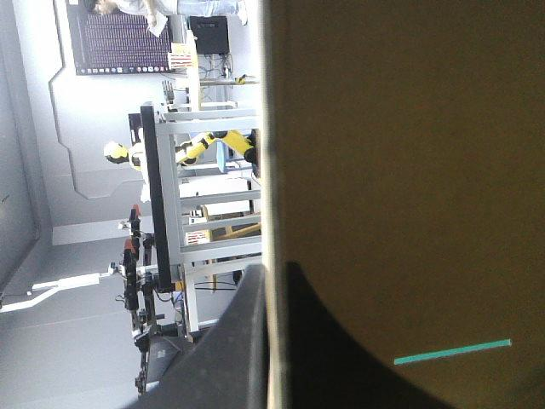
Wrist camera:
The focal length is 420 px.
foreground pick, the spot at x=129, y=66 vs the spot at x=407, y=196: spot at x=407, y=196
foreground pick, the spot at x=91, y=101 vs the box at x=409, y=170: box at x=409, y=170
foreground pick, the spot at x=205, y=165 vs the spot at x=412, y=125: spot at x=412, y=125
